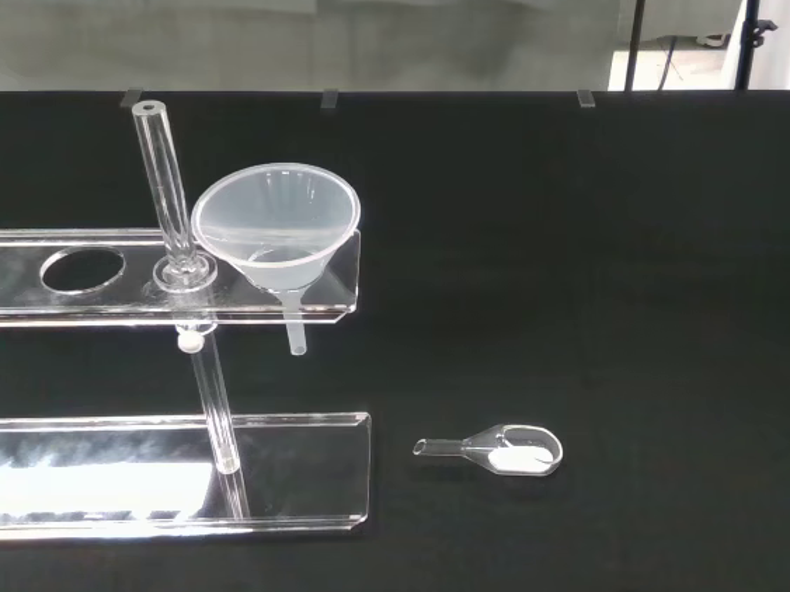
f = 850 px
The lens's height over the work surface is 19.4in.
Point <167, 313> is 7.1in above the work surface.
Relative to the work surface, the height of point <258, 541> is 0.0in.
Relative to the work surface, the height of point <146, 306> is 7.1in.
